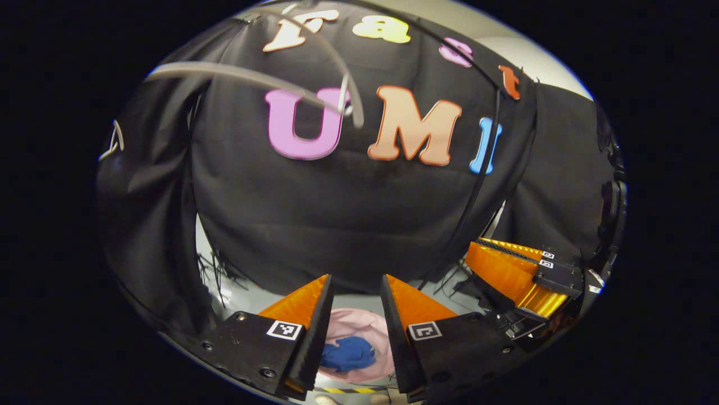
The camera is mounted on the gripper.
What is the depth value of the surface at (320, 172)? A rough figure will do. roughly 24 inches
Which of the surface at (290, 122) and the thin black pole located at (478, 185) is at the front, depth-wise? the thin black pole located at (478, 185)
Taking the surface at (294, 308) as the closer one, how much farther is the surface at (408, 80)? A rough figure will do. roughly 14 inches
